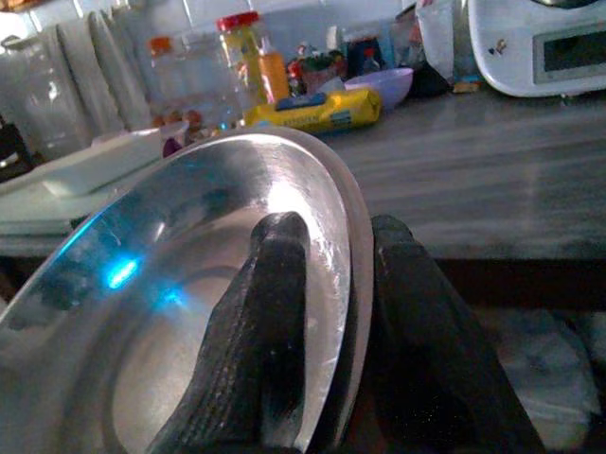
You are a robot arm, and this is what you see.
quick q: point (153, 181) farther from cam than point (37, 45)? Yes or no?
no

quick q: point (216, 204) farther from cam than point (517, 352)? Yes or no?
no

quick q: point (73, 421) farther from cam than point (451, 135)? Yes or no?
no

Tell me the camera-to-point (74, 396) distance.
162 mm

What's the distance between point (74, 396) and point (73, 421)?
11 mm

